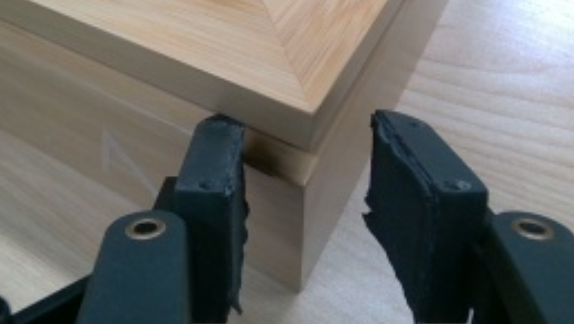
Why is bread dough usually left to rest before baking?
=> So it can rise
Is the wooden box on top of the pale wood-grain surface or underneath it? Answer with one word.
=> On
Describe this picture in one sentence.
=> Two black gripper fingers are positioned around the corner of a light wooden box that sits on a pale wood-grain surface.
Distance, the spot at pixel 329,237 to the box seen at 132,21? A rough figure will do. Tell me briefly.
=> My estimate is 11 centimetres.
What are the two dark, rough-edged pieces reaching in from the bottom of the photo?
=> Gripper fingers
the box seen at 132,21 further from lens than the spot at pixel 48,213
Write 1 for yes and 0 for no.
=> 0
